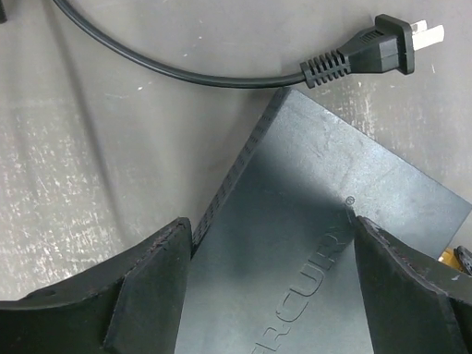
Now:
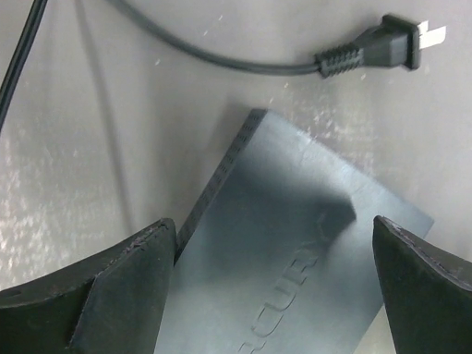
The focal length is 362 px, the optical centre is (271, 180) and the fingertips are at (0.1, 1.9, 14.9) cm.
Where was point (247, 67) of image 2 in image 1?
[231, 84]
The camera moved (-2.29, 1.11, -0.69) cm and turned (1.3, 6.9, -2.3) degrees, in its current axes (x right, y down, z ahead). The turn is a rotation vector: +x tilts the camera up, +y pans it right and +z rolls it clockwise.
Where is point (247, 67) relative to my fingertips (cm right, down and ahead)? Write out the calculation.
Match in image 1: (231, 84)
Lens distortion: small
Without the rotation = (231, 84) rotated by (-1.3, -6.9, 2.3) degrees = (190, 88)
Parallax in x = 190 - 247 = -57 px
Pixels from centre = 190 - 271 = -81 px
Depth = (focal length * move right - pixels from centre * move ahead) / parallax = (362 * (-2.29) - (-81) * (-0.69)) / (-57) = (-828.98 - 55.89) / (-57) = -884.87 / (-57) = 15.5 cm
Right of the camera = (x - centre x) * depth / focal length = (247 - 271) * 15.5 / 362 = -1.0 cm
Down from the camera = (y - centre y) * depth / focal length = (67 - 180) * 15.5 / 362 = -4.8 cm
From the fingertips = (right, down, depth) - fingertips = (-1.0, -4.8, 15.5) - (0.1, 1.9, 14.9) = (-1.1, -6.7, 0.6) cm
Between the fingers? no
